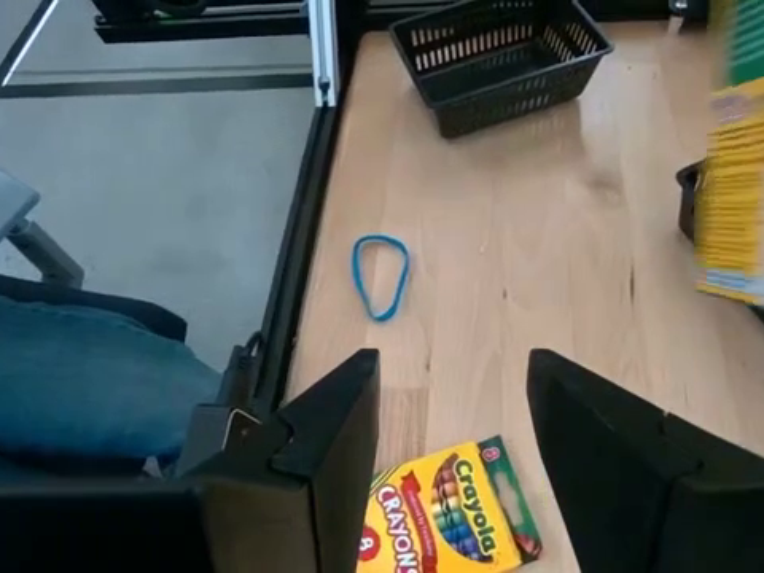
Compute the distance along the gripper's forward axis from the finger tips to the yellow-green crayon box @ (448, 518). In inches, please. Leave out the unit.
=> 5.2
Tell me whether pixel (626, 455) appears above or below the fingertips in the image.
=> below
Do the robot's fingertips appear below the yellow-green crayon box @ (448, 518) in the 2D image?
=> no
